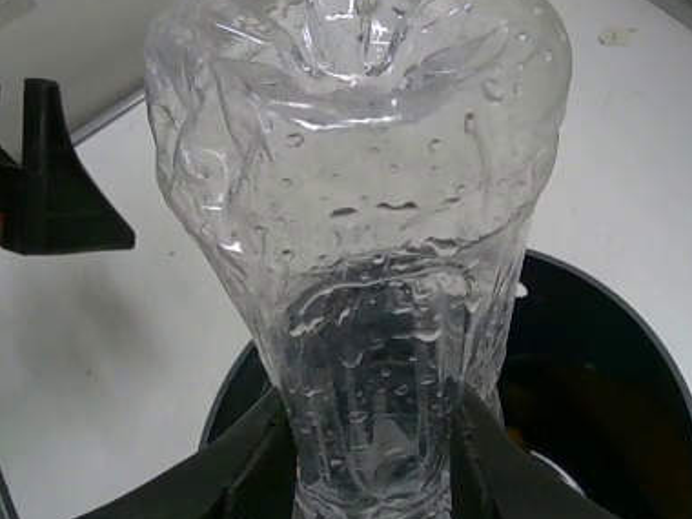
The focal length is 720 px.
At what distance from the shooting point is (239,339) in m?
0.59

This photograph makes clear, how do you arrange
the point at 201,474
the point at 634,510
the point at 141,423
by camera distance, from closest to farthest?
1. the point at 201,474
2. the point at 634,510
3. the point at 141,423

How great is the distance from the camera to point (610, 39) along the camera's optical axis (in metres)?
0.65

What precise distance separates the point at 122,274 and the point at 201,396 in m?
0.15

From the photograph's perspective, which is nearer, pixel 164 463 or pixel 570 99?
pixel 164 463

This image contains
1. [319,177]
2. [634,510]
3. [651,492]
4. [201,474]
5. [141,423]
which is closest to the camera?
[201,474]

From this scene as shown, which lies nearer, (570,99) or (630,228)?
(630,228)

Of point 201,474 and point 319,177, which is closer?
point 201,474

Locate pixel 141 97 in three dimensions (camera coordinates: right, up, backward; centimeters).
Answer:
(-21.4, 16.9, -78.5)

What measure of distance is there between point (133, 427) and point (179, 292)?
0.12m

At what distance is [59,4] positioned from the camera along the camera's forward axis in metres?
0.73

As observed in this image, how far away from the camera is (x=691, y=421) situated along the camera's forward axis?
9.40 inches

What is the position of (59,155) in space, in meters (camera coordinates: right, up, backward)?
(-0.167, 0.060, -0.439)

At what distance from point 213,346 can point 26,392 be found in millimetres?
171

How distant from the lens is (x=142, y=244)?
0.67 metres

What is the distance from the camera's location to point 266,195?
13.0 cm

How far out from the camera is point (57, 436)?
1.939ft

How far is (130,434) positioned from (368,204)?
0.50 m

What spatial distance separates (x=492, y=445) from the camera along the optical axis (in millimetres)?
103

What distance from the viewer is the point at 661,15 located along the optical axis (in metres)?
0.64

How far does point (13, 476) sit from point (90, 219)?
10.09 inches

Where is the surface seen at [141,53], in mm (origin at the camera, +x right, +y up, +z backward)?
(-220, 221, -813)
